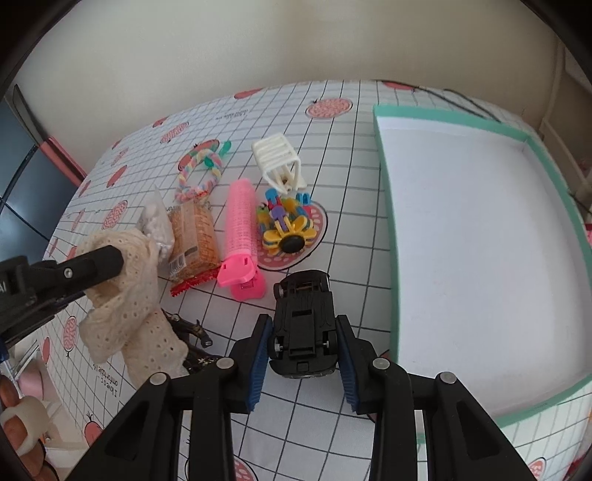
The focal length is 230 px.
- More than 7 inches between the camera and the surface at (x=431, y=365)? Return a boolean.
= False
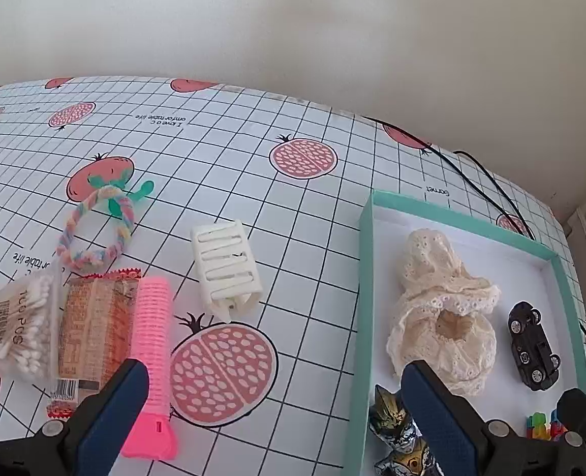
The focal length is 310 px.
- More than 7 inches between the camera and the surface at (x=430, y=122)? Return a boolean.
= True
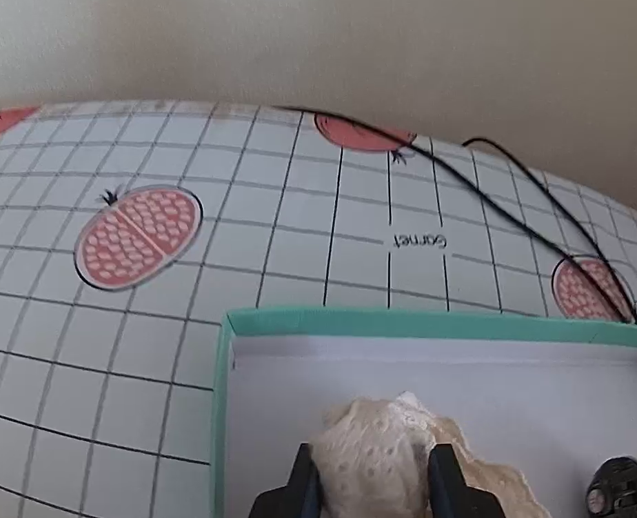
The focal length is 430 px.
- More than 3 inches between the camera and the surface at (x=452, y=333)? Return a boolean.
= True
